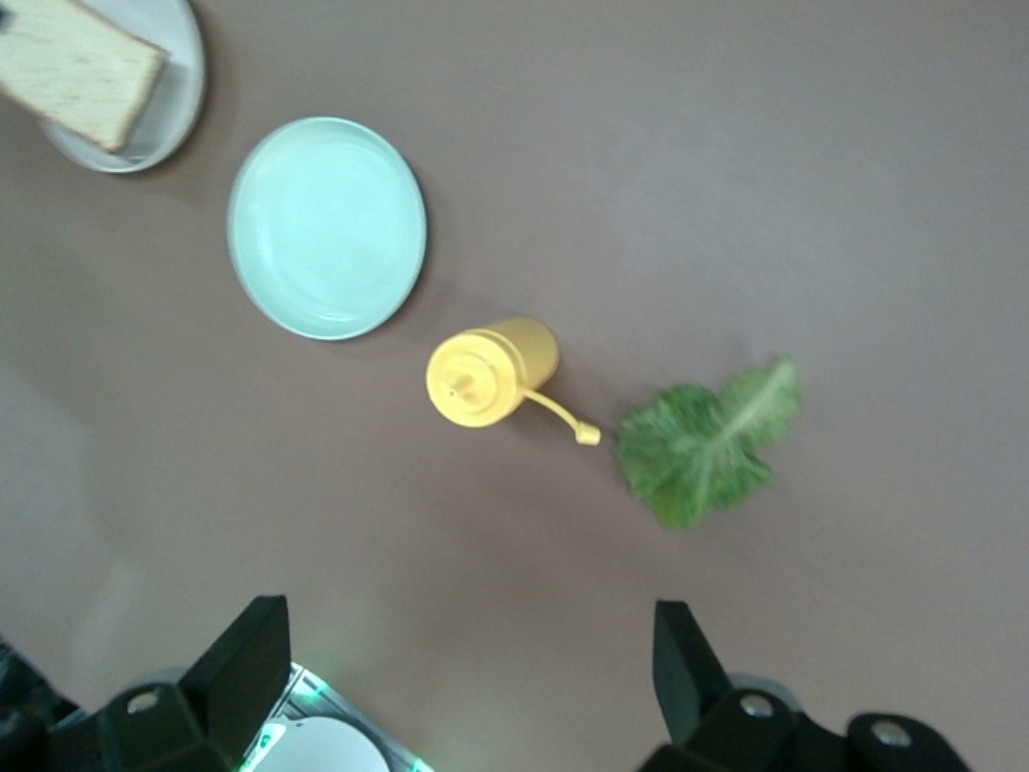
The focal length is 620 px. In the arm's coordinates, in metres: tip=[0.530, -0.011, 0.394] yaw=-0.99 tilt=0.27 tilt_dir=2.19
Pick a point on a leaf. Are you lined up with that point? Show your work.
Leaf: at (687, 459)
Going straight down, the gripper lands at: (623, 399)
Gap right in the picture: about 0.054 m
Gap up in the picture: about -0.046 m
Picture right, in the arm's axes = (cos(yaw), sin(yaw)) = (cos(-0.99), sin(-0.99)) = (0.549, -0.836)
Picture up, in the arm's axes = (-sin(yaw), cos(yaw)) = (0.836, 0.549)
Move = gap right * picture right + gap up * picture up = 0.054 * (0.549, -0.836) + (-0.046) * (0.836, 0.549) = (-0.009, -0.070) m
New position = tip + move = (0.530, -0.011) + (-0.009, -0.070) = (0.521, -0.081) m
Distance to move = sqrt((-0.009)^2 + (-0.070)^2) = 0.071 m
Lined up (within 0.02 m)? 0.071 >= 0.02, so no
